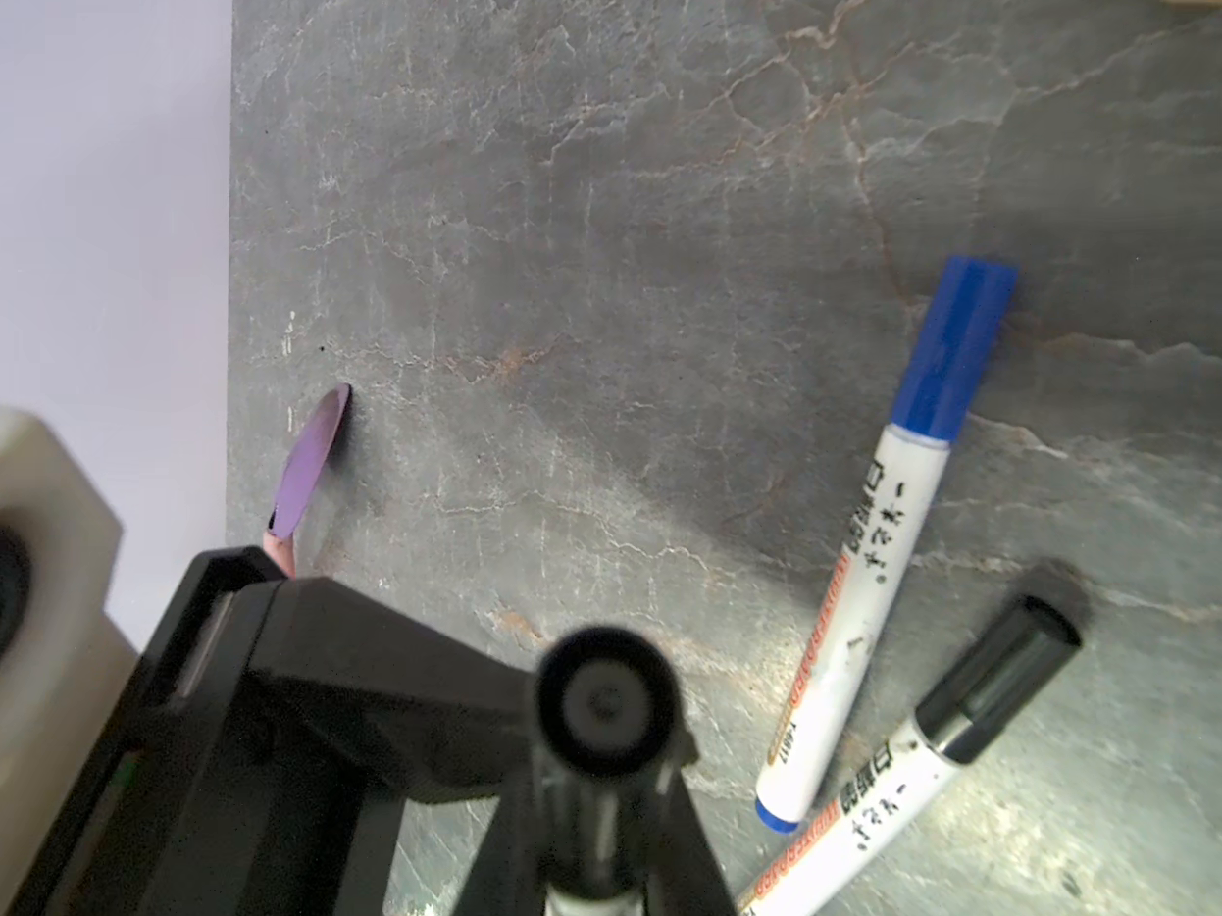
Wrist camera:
true length of the black cap at (1006, 667) - 3.6 cm
distant one of the purple scoop, the blue cap at (974, 287) - the purple scoop
